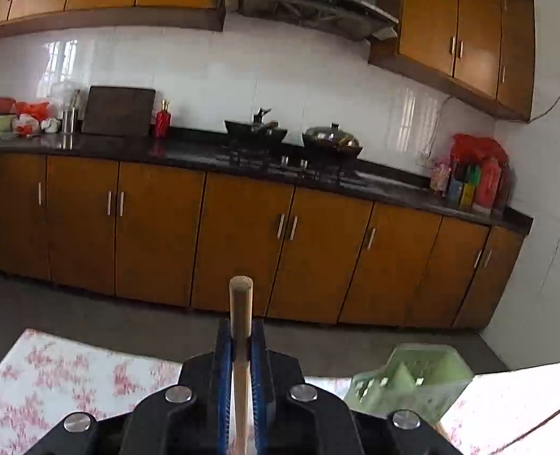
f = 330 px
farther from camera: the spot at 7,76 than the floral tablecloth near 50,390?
yes
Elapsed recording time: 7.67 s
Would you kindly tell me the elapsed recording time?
The elapsed recording time is 7.67 s.
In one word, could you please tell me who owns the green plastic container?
Unknown
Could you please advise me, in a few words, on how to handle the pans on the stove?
Hold by the handles, carefully.
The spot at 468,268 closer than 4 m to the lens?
yes
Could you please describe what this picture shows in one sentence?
A gripper holds a wooden stick above a floral-patterned surface, in a kitchen with brown cabinets, a dark countertop and pans on the stove.
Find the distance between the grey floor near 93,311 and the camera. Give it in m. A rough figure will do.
1.3 m
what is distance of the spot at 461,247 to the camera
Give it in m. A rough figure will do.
1.6 m
